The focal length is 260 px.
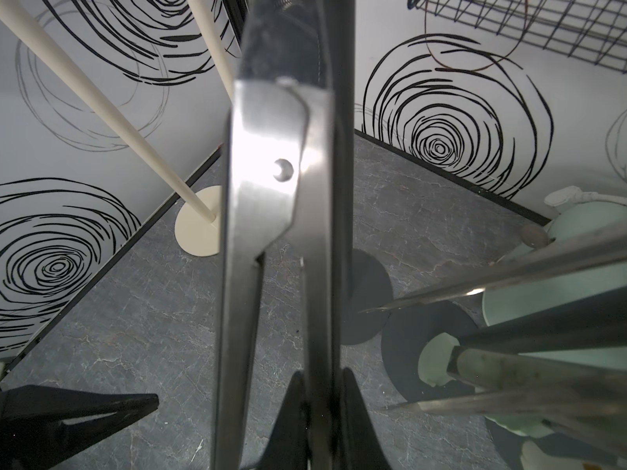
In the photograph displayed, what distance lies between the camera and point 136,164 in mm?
516

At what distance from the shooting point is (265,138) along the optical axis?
0.063 m

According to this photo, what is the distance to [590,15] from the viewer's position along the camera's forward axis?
0.252 metres

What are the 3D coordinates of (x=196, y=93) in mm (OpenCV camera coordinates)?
(-236, -269, 540)

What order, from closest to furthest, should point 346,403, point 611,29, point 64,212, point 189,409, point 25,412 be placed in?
point 346,403 → point 25,412 → point 611,29 → point 189,409 → point 64,212

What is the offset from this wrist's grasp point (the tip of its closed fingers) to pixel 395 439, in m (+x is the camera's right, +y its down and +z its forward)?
(0.101, 0.190, 0.234)

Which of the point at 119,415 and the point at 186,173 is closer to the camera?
the point at 119,415

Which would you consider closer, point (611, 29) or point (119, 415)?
point (119, 415)

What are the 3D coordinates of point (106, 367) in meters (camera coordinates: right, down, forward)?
(-0.324, 0.194, 0.422)

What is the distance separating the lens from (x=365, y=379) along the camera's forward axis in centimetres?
36.1

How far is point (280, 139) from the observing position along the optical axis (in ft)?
0.206

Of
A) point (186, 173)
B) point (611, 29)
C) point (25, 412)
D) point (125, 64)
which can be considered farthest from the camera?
point (186, 173)

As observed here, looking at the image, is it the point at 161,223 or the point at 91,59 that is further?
the point at 161,223

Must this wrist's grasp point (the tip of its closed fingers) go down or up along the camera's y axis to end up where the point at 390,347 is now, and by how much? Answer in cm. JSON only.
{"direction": "down", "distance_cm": 9.8}

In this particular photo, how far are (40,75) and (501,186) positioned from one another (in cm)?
71.3

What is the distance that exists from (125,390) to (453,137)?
0.645 metres

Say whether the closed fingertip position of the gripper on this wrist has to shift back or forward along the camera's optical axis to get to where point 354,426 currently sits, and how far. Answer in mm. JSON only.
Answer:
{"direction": "back", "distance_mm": 28}

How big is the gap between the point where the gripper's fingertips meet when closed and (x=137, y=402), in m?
0.176

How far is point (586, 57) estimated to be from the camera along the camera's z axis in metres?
0.275

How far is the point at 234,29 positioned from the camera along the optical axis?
0.532 meters

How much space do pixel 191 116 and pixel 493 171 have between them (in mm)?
588

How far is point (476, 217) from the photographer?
0.429 metres

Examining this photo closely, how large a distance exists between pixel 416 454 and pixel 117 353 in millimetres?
458

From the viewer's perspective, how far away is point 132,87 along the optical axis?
453mm

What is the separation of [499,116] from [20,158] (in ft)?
2.275

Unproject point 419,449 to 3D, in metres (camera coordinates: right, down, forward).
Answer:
(0.131, 0.247, 0.322)

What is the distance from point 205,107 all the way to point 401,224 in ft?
1.526
